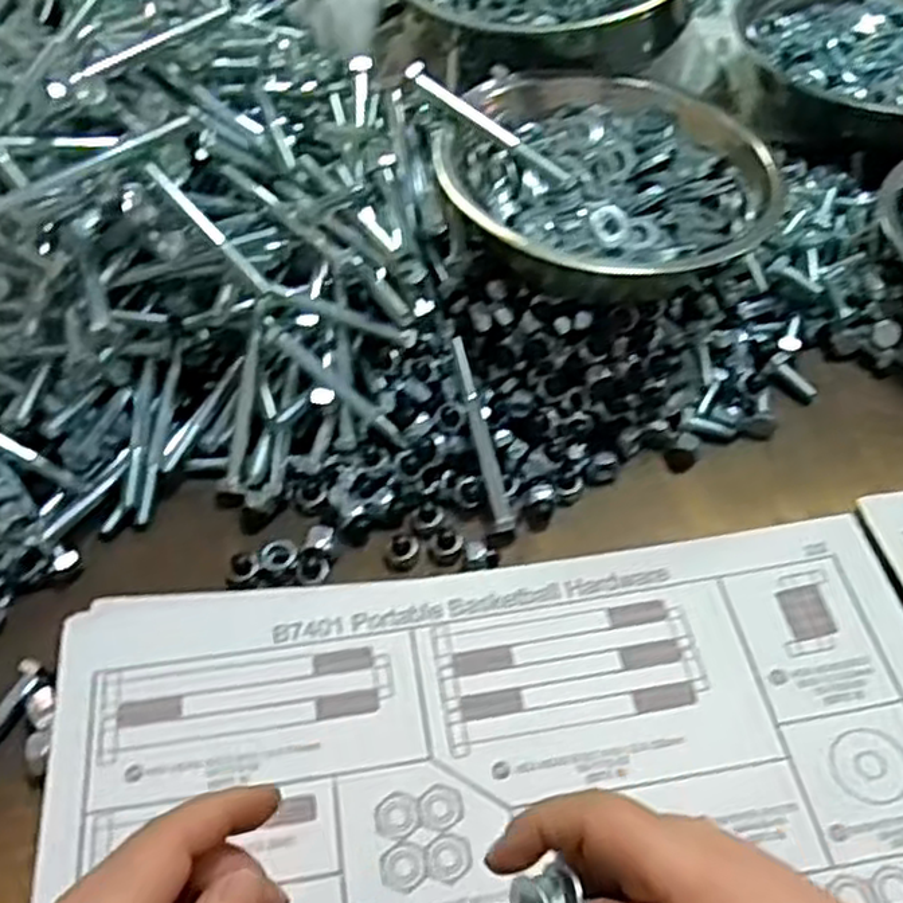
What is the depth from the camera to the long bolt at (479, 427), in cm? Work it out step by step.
Edges: (460, 338), (505, 540)
Actual span across the line of sight ≈ 10.9 cm
Apparent span = √((505 − 460)² + (540 − 338)²) = 207 px
Focal length ≈ 890 px
Depth = focal length × actual span ÷ apparent span = 890 × 10.9 ÷ 207 = 46.9 cm
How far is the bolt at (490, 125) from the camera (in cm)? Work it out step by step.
Edges: (408, 69), (565, 185)
Actual span across the line of sight ≈ 10.7 cm
Apparent span = √((565 − 408)² + (185 − 69)²) = 195 px
Depth = focal length × actual span ÷ apparent span = 890 × 10.7 ÷ 195 = 48.8 cm
